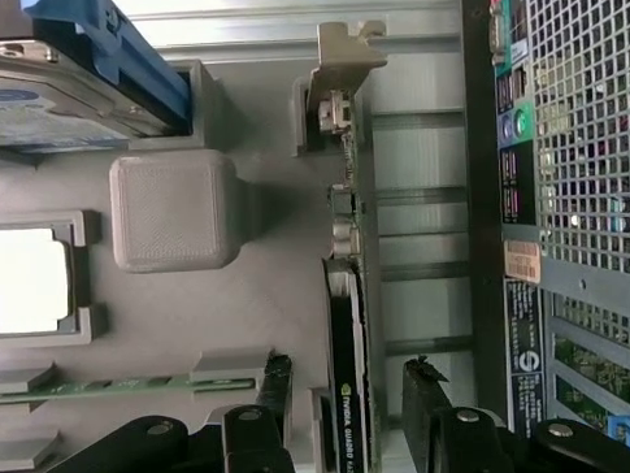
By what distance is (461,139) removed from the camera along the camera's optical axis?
26.7cm

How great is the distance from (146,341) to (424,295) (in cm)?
14.6

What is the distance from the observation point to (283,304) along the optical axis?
0.266 meters

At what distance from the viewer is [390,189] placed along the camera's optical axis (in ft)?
0.882

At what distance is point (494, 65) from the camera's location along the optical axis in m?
0.239

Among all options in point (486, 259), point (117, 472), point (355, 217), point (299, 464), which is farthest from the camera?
point (299, 464)

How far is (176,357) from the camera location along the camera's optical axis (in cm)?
26.5

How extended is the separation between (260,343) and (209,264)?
0.494 ft

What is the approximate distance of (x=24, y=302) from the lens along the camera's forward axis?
0.246m

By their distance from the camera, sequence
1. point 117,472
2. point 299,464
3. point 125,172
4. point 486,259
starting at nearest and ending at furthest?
point 117,472 < point 125,172 < point 486,259 < point 299,464

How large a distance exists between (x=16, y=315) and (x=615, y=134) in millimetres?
262

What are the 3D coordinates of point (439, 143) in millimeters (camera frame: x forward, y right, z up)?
(267, 66, 49)

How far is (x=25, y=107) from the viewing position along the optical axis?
0.523 ft

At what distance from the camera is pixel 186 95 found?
21.8 centimetres

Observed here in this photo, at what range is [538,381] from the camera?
25.4 centimetres

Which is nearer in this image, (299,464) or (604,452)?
(604,452)

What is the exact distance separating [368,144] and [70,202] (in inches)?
6.05

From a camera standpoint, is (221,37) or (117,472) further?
(221,37)

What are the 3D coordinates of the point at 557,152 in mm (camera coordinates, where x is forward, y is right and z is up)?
(193, 93, 32)

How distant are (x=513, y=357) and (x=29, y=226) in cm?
24.6

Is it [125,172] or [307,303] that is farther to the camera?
[307,303]

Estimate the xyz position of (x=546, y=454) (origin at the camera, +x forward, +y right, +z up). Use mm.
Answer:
(97, 44, -41)

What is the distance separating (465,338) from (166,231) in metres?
0.197
